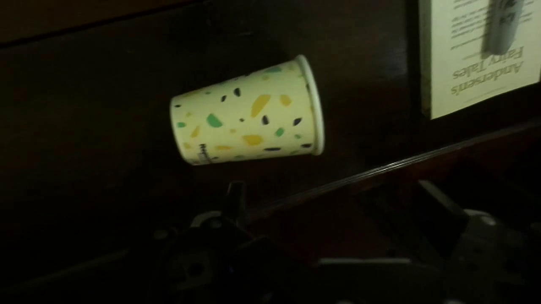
Physically, the cup is about 11.0 cm in length.
The breadth of the cup is about 6.4 cm.
Between the book and the cup, the greater distance from the camera belongs to the book.
From the viewpoint of this photo, the marker is 28.7 cm away.
